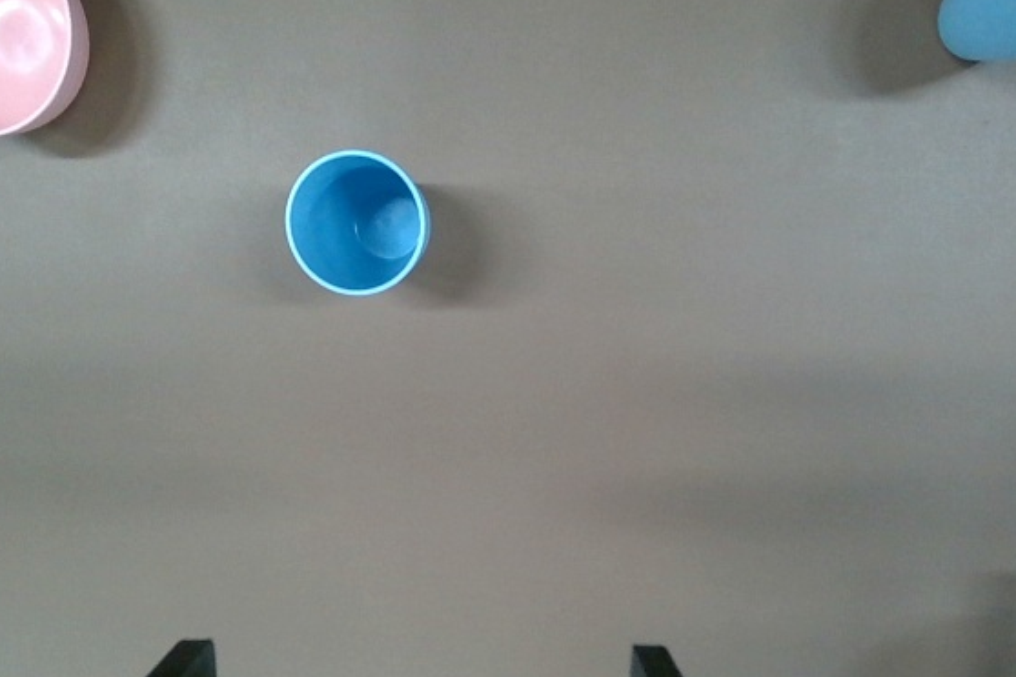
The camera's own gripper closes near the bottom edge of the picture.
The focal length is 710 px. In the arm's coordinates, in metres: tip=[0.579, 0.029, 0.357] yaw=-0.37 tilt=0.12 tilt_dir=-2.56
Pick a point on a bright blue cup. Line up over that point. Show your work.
Bright blue cup: at (357, 222)
Where the gripper would land: (491, 381)
Gap right in the image ≈ -0.091 m
Gap up in the image ≈ 0.113 m
Image right, in the arm's axes = (cos(yaw), sin(yaw)) = (cos(-0.37), sin(-0.37)) = (0.932, -0.362)
Image up, in the arm's axes = (-sin(yaw), cos(yaw)) = (0.362, 0.932)
Move = gap right * image right + gap up * image up = -0.091 * (0.932, -0.362) + 0.113 * (0.362, 0.932) = (-0.044, 0.138) m
Goal = tip + move = (0.579, 0.029) + (-0.044, 0.138) = (0.535, 0.167) m
Length of the move = sqrt((-0.044)^2 + 0.138^2) = 0.145 m
Lined up before the move (within 0.02 m)? 0.145 >= 0.02, so no
